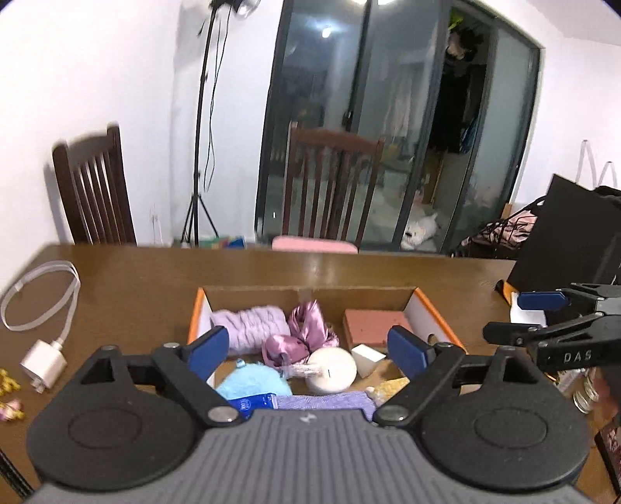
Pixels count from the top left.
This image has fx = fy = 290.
the depth at the pink sponge at (375, 324)? Measure in cm. Reply in plain English.
Answer:
The photo places the pink sponge at (375, 324) at a depth of 40.8 centimeters.
What's the depth of the open cardboard box at (431, 315) in this frame? Measure in cm. Reply in plain English.
Answer:
The open cardboard box at (431, 315) has a depth from the camera of 39.5 centimeters.
Where along the depth axis is the pink satin bow at (307, 333), counting from the camera? Measure in cm. Reply in plain English.
Answer:
The pink satin bow at (307, 333) sits 35.8 centimeters from the camera.
Where along the depth axis is the white block at (367, 359), counting from the camera? Measure in cm. Reply in plain English.
Answer:
The camera is separated from the white block at (367, 359) by 34.4 centimeters.
Distance of the point at (220, 278) from the lens? Measure in cm. Reply in plain English.
Answer:
The estimated depth of the point at (220, 278) from the camera is 50.6 centimeters.
Which has the larger depth value, the light stand at (199, 116) or the point at (402, 218)? Reply in plain English.
Answer:
Checking the light stand at (199, 116) against the point at (402, 218), the farther from the camera turns out to be the point at (402, 218).
At what distance from the camera does the blue plush at (254, 382) appear? Measure in cm. Reply in plain English.
Answer:
The blue plush at (254, 382) sits 28.9 centimeters from the camera.
